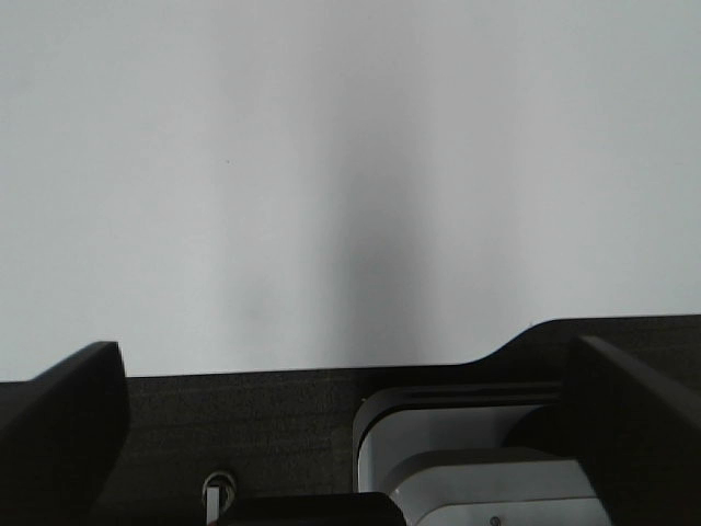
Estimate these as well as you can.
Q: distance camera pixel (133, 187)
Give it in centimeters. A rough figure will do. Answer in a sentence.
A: From the viewpoint of this photo, pixel (133, 187) is 30 cm away.
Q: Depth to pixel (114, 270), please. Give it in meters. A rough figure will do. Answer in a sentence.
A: The estimated depth of pixel (114, 270) from the camera is 0.30 m.
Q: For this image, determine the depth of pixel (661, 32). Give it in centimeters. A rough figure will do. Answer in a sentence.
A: From the lens, pixel (661, 32) is about 32 cm away.
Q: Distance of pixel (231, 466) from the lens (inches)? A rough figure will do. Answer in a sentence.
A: The distance between the lens and pixel (231, 466) is 38 in.
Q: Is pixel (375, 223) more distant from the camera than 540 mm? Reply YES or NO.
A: NO.
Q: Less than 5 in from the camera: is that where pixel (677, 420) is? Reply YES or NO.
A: YES.
